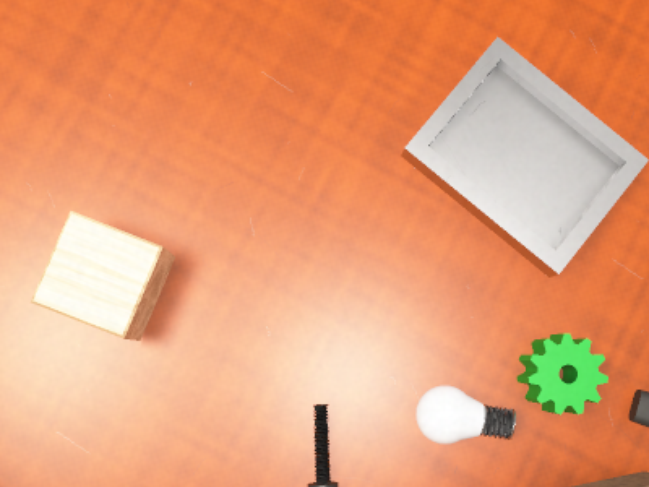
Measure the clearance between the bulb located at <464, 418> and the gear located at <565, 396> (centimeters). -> 0.8
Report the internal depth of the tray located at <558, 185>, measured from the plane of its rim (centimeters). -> 0.8
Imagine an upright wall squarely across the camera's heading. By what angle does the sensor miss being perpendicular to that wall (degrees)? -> 7
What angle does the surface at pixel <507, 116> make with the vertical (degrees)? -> 90
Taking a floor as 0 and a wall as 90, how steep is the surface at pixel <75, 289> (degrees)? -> 0
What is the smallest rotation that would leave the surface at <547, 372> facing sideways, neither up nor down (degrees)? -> 90
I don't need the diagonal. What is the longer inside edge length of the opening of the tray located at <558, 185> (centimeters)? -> 6.3
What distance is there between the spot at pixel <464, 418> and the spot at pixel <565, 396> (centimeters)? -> 3.8
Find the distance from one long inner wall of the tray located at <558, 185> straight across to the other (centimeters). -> 4.5
